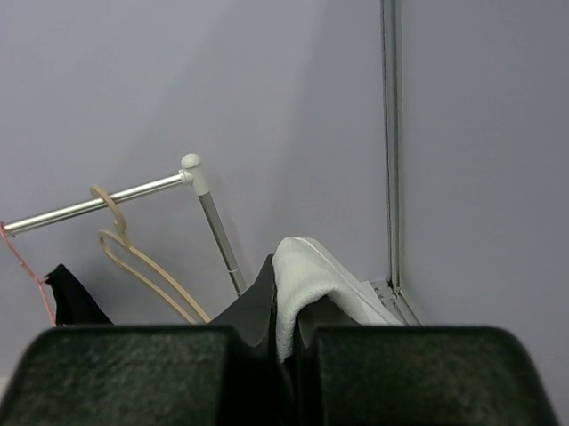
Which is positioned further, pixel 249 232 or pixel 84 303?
pixel 249 232

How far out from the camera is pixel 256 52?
641 mm

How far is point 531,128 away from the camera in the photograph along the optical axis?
401 mm

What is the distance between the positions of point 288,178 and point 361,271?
0.368 metres

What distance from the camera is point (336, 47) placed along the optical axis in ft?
2.172

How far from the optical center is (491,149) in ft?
1.571

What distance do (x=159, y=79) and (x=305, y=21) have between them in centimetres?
28.5

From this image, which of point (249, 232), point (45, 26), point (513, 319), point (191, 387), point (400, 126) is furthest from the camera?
point (249, 232)

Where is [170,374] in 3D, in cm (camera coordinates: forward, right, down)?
(3.1, -1.0, 1.5)

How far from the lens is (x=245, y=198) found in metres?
0.787

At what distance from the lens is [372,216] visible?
880 millimetres

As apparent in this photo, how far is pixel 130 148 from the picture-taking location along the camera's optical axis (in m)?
0.683

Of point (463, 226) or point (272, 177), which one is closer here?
point (463, 226)

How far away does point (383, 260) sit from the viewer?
96.4 centimetres

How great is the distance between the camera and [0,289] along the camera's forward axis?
0.782 m

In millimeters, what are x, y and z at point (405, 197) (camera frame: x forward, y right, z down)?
(813, 283, -35)

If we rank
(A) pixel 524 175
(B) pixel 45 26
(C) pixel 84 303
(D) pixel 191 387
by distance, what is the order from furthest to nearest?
(C) pixel 84 303
(B) pixel 45 26
(A) pixel 524 175
(D) pixel 191 387

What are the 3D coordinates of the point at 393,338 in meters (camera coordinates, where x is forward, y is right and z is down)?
(0.033, 0.010, 0.012)

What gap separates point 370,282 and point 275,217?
14.46 inches

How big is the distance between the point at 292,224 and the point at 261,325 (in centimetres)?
76.9

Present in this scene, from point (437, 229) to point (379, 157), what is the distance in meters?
0.209

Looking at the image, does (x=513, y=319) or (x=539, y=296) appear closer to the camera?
(x=539, y=296)

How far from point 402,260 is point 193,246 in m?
0.545
